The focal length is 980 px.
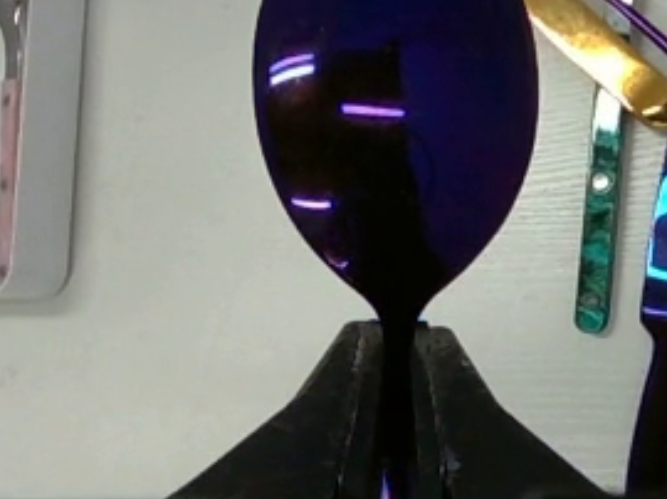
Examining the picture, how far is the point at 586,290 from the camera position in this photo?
36.4 cm

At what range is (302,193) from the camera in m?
0.132

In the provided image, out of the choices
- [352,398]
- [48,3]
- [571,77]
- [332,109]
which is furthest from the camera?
[48,3]

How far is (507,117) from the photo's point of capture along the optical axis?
13.0 cm

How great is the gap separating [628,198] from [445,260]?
9.96 inches

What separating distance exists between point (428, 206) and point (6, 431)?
44.8 centimetres

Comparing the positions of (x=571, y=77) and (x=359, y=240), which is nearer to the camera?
(x=359, y=240)

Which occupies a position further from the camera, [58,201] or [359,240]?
[58,201]

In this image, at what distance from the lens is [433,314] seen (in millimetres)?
403

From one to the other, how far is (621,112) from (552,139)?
0.031m

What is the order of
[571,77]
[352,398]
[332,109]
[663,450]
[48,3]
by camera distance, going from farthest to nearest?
[48,3], [571,77], [663,450], [332,109], [352,398]

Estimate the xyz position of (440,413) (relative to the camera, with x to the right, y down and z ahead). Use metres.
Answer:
(0.012, 0.017, 0.104)

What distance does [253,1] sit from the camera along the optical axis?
0.470 meters

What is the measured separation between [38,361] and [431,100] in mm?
432

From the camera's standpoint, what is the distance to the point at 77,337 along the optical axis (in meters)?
0.507

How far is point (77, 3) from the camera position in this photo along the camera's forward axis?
52.2 cm

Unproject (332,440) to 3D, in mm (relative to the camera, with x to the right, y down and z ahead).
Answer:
(0, 19, 97)

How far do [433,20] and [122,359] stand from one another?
390 millimetres

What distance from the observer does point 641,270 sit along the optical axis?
360 mm

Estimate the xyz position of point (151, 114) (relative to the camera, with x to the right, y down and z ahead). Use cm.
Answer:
(-9.1, -6.8, 49.7)

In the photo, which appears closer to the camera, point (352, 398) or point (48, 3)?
point (352, 398)

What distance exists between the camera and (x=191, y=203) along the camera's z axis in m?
0.477

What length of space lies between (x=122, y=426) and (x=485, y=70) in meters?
0.393
